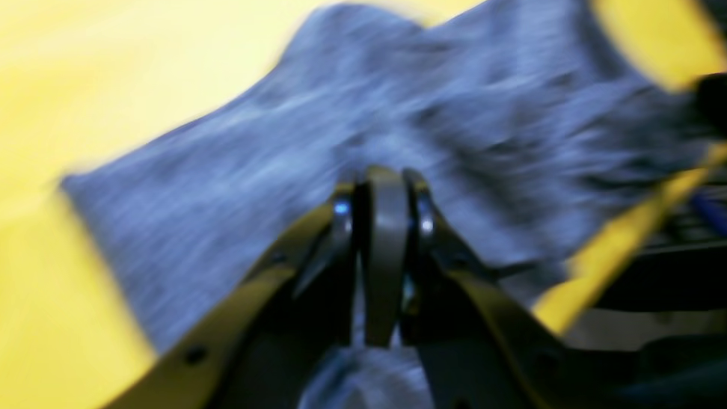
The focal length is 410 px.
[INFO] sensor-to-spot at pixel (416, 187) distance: 3.9 in
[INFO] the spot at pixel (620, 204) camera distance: 10.6 in
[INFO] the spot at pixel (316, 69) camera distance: 7.9 in
